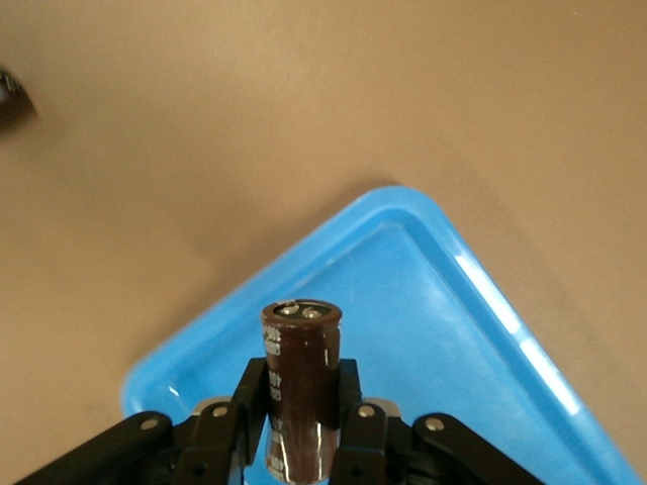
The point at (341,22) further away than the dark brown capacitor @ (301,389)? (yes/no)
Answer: yes
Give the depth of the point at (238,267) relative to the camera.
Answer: Somewhere near 0.291 metres.
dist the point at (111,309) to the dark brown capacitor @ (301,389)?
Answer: The distance is about 0.230 metres.
